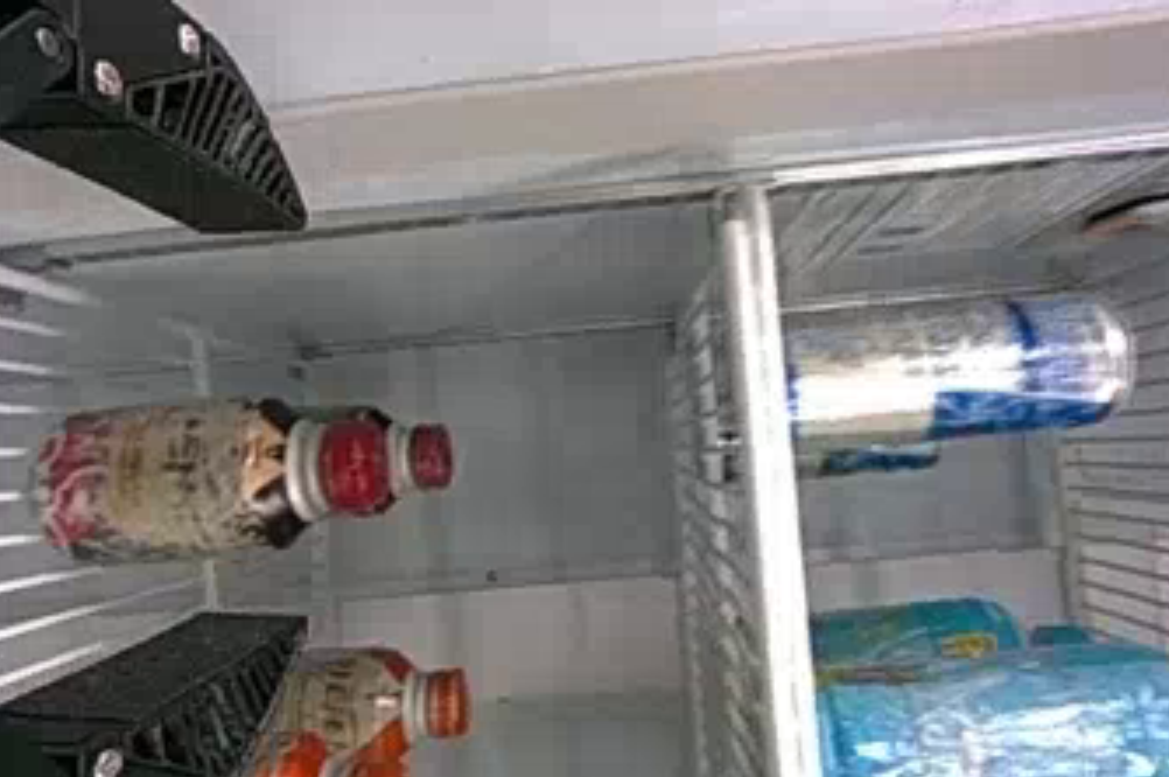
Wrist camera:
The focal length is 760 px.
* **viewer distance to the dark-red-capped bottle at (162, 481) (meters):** 0.28
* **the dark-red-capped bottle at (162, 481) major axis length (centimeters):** 14
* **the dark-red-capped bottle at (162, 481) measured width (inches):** 2
